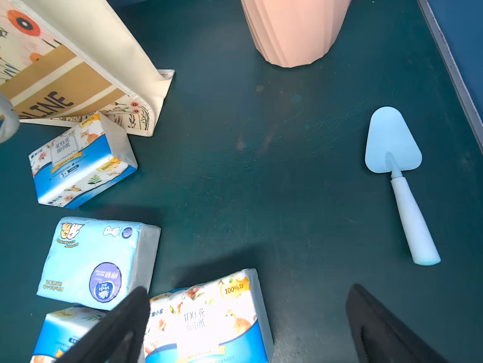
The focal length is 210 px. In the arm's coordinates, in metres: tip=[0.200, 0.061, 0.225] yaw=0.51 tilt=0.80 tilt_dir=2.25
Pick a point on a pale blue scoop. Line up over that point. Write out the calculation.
Pale blue scoop: pixel (399, 184)
Spot straight below the gripper: (270, 271)
Gap right in the image: about 0.178 m
Gap up in the image: about 0.108 m
Image right, in the arm's axes = (cos(yaw), sin(yaw)) = (cos(0.51), sin(0.51)) = (0.873, 0.488)
Image up, in the arm's axes = (-sin(yaw), cos(yaw)) = (-0.488, 0.873)
Move = gap right * image right + gap up * image up = 0.178 * (0.873, 0.488) + 0.108 * (-0.488, 0.873) = (0.103, 0.181) m
Target = tip + move = (0.200, 0.061) + (0.103, 0.181) = (0.303, 0.242) m
Distance to move = sqrt(0.103^2 + 0.181^2) = 0.208 m
Lined up before the move (within 0.02 m)? 0.208 >= 0.02, so no
